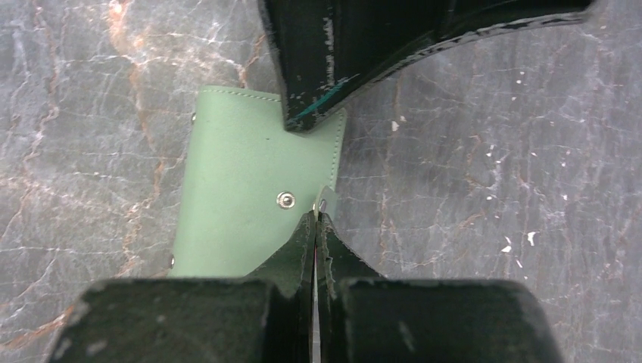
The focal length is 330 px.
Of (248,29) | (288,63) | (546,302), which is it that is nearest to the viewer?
(288,63)

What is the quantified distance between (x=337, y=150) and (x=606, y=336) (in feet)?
0.982

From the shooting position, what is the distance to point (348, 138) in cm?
20.1

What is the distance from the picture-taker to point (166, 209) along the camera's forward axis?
17.1cm

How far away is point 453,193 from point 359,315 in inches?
8.44

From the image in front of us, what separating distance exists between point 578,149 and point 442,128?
132mm

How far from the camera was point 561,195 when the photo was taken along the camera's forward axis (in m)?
0.258

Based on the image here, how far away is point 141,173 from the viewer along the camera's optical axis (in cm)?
16.8

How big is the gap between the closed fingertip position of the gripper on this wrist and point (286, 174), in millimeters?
30

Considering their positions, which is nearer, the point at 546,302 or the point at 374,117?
the point at 374,117

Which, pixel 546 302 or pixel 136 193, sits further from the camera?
pixel 546 302

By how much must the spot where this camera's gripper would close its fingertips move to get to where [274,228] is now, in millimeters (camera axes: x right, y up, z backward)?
(-21, -6, -12)

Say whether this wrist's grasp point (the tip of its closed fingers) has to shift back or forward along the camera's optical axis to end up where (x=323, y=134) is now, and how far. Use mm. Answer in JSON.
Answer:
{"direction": "forward", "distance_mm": 21}

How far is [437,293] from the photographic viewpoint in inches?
1.29

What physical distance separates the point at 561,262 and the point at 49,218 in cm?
34.3

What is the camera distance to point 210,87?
0.168m

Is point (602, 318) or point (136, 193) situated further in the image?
point (602, 318)

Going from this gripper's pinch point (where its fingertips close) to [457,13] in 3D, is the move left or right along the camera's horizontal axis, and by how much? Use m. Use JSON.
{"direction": "right", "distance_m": 0.045}

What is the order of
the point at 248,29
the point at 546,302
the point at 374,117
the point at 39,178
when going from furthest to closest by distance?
the point at 546,302, the point at 374,117, the point at 248,29, the point at 39,178

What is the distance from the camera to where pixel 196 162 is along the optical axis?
16.2cm

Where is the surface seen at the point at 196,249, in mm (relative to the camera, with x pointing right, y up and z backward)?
(-59, -32, -156)

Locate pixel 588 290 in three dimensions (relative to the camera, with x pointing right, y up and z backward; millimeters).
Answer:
(225, -90, -271)

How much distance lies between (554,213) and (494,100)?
0.344 feet

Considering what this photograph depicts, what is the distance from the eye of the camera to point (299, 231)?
0.118m

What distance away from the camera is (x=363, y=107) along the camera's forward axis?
0.669ft

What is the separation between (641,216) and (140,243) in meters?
0.396

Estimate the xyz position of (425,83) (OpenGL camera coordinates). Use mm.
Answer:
(71, 66, -217)
